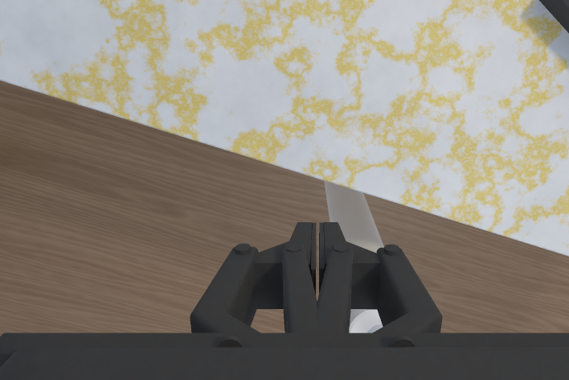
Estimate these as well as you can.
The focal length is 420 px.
Sideways and up-down adjustment to point the claw at the spot at (x=75, y=12) (metres)? left by 0.242 / up by 0.089
If the hand keeps moving straight where it points, how far until the fingertips are level with the spot at (x=542, y=137) (metres)? 0.342
Is the target, the spot at (x=542, y=137), left or right of where the fingers are? right
Does the TCP fall short of the spot at (x=75, y=12) after 0.72 m along its heading? No.
